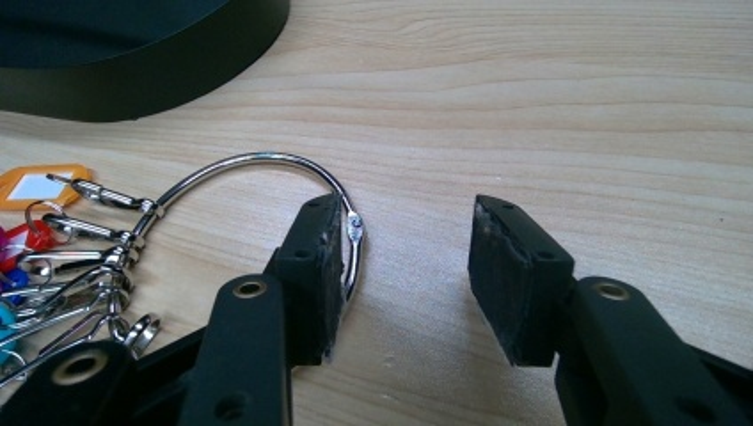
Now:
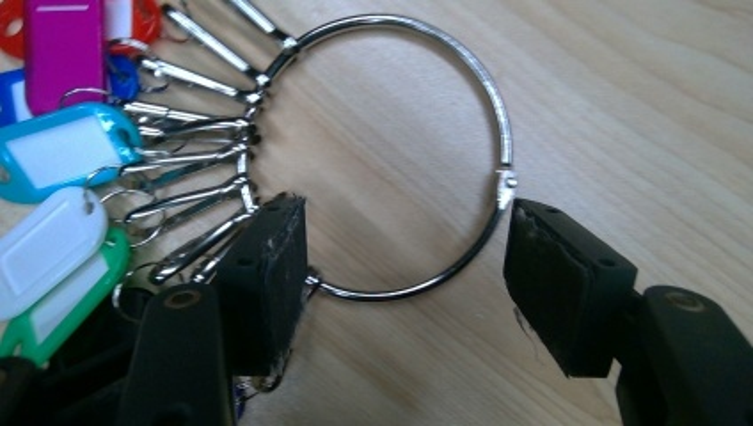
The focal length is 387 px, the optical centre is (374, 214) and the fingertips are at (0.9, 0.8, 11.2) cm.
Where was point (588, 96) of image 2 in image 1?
[407, 144]
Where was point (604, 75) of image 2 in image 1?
[413, 126]
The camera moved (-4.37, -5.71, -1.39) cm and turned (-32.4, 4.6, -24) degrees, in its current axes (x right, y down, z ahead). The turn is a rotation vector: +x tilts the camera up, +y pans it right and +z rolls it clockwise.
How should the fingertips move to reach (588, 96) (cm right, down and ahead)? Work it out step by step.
Match in image 1: (407, 144)
Lens distortion: small
With the camera's turn undone = (407, 144) rotated by (32.4, -4.6, 24) degrees = (470, -110)
Shift in y = -110 - 96 = -206 px
Pixels from centre = -110 - 214 = -324 px
Depth = (focal length * move down - pixels from centre * move ahead) / shift = (387 * (-5.71) - (-324) * (-1.39)) / (-206) = (-2209.77 - 450.36) / (-206) = -2660.13 / (-206) = 12.9 cm
Right of the camera = (x - centre x) * depth / focal length = (588 - 374) * 12.9 / 387 = 7.1 cm
Down from the camera = (y - centre y) * depth / focal length = (96 - 214) * 12.9 / 387 = -3.9 cm
Offset = (right, down, depth) - fingertips = (7.1, -3.9, 12.9) - (0.9, 0.8, 11.2) = (6.2, -4.7, 1.7) cm
Between the fingers? no
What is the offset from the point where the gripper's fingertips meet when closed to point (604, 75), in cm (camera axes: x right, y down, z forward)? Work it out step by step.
Match in image 1: (413, 126)
Lens distortion: small
With the camera's turn undone = (413, 126) rotated by (32.4, -4.6, 24) degrees = (490, -134)
Shift in y = -134 - 75 = -209 px
Pixels from centre = -134 - 214 = -348 px
Depth = (focal length * move down - pixels from centre * move ahead) / shift = (387 * (-5.71) - (-348) * (-1.39)) / (-209) = (-2209.77 - 483.72) / (-209) = -2693.49 / (-209) = 12.9 cm
Right of the camera = (x - centre x) * depth / focal length = (604 - 374) * 12.9 / 387 = 7.7 cm
Down from the camera = (y - centre y) * depth / focal length = (75 - 214) * 12.9 / 387 = -4.6 cm
Offset = (right, down, depth) - fingertips = (7.7, -4.6, 12.9) - (0.9, 0.8, 11.2) = (6.8, -5.4, 1.7) cm
Between the fingers? no
